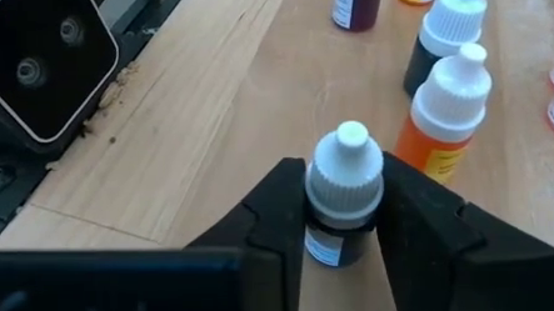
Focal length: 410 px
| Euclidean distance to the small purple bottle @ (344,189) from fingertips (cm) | 3.0 |
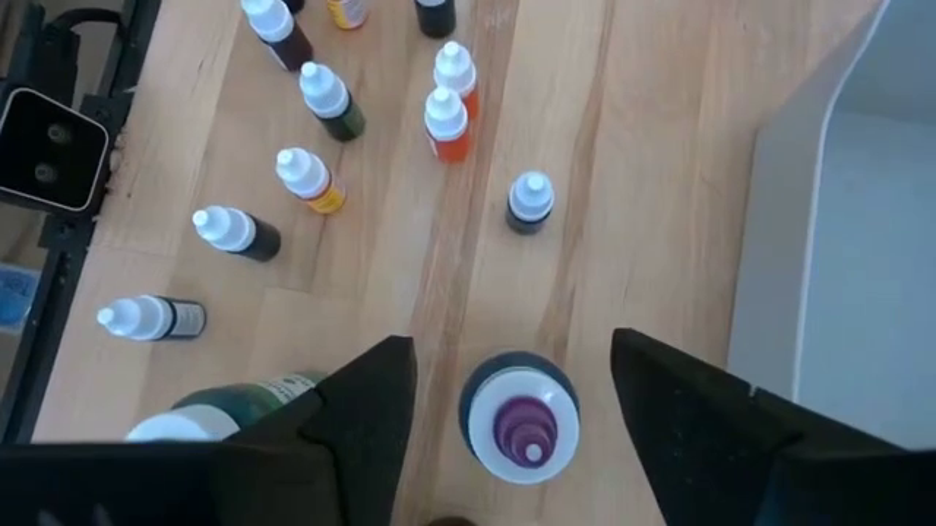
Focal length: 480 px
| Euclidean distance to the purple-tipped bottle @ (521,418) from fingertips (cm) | 3.7 |
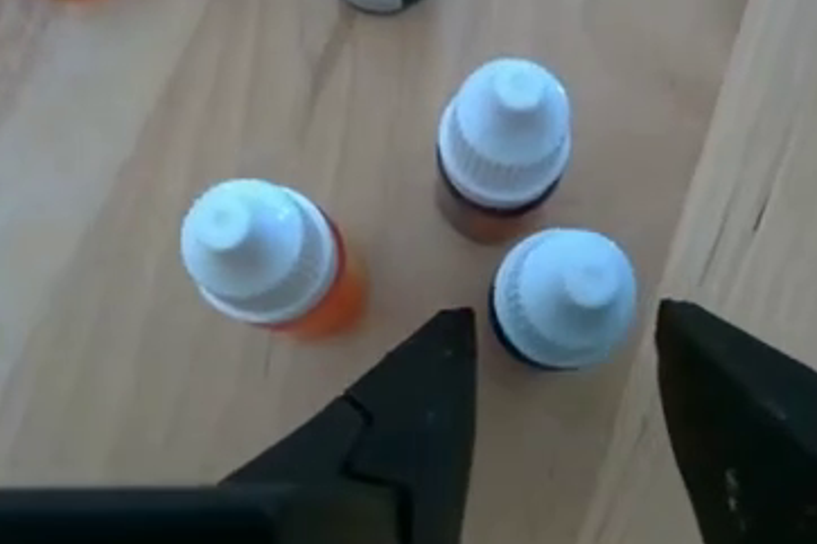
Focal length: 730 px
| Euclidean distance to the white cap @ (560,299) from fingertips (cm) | 2.5 |
